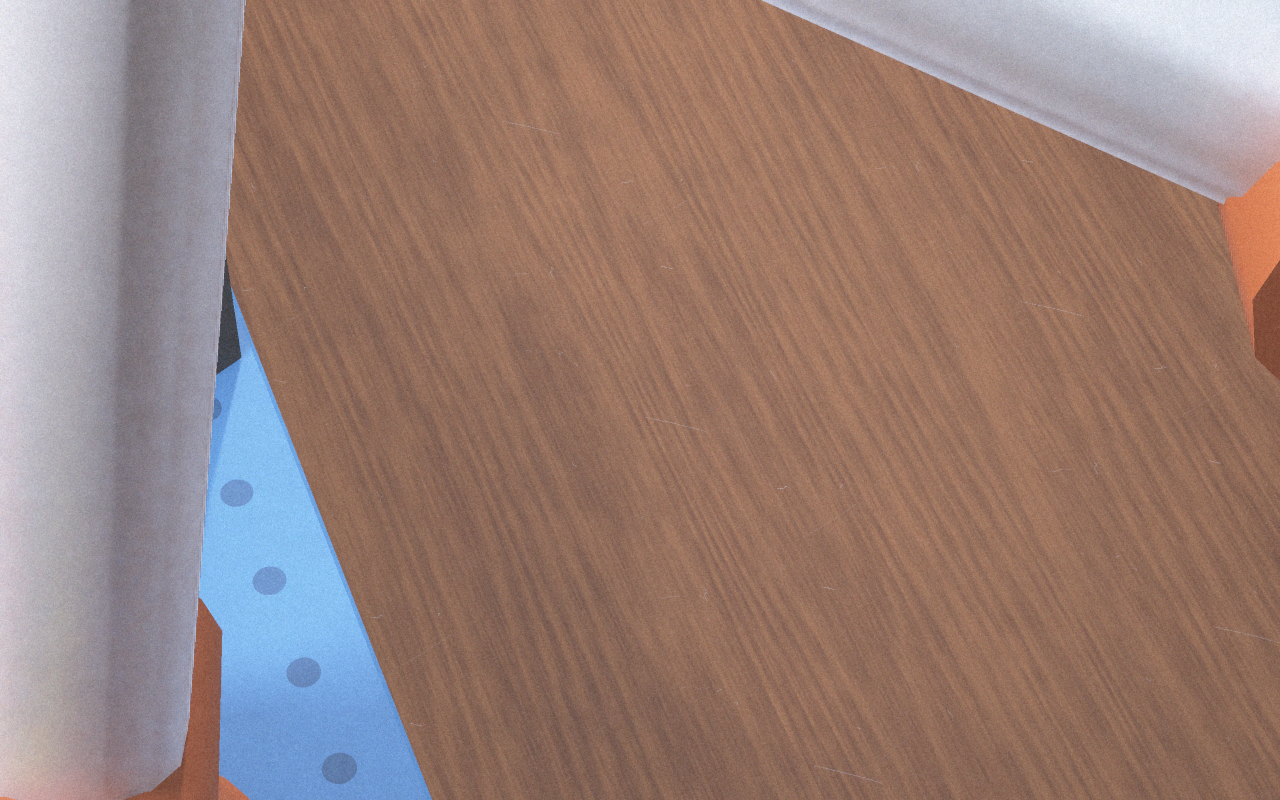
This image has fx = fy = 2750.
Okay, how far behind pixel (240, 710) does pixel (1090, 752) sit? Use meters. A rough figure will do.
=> 0.7 m
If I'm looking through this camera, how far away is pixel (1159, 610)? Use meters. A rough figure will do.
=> 1.8 m
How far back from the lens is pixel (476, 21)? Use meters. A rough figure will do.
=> 2.1 m
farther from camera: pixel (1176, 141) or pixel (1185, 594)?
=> pixel (1185, 594)
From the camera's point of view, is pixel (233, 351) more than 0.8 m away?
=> yes
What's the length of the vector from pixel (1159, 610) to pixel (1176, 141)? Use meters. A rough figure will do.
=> 1.3 m
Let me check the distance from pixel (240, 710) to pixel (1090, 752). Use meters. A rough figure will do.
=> 0.8 m
